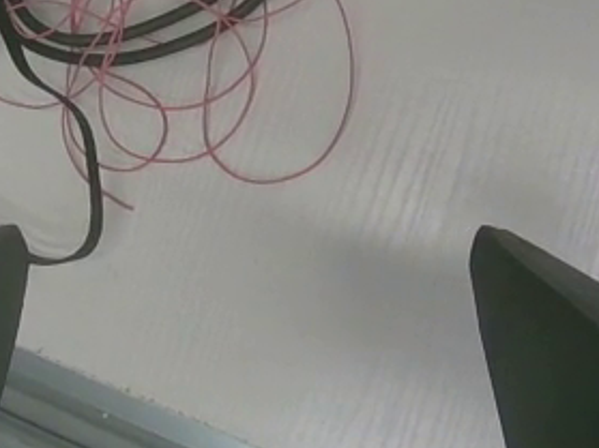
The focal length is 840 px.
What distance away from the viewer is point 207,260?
0.348m

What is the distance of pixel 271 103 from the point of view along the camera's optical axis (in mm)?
341

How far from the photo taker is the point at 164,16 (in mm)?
348

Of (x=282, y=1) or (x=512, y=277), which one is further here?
(x=282, y=1)

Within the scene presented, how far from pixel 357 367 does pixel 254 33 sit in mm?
141

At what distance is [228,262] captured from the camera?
346 mm

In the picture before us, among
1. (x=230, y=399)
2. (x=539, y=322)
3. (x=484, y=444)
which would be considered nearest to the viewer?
(x=539, y=322)

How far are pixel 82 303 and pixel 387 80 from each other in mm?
161

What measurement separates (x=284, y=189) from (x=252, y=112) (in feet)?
0.114

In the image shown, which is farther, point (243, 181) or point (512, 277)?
point (243, 181)

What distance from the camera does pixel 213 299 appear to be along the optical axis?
348 millimetres

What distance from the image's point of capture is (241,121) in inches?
13.54

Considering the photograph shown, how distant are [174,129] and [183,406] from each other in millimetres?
115

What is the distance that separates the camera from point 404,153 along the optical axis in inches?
12.96

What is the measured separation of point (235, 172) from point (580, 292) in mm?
243

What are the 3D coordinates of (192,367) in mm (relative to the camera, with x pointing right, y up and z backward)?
(-45, -59, -350)

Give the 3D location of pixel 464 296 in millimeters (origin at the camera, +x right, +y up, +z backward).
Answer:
(62, -27, -325)

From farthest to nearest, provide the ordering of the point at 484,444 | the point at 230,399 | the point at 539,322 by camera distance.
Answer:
the point at 230,399 → the point at 484,444 → the point at 539,322

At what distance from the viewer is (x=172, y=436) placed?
35.3 cm

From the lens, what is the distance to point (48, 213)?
1.196ft

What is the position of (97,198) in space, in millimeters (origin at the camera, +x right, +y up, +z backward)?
(-87, 11, -354)

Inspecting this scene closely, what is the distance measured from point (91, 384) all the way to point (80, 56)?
14.2 centimetres

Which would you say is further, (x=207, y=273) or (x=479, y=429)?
(x=207, y=273)
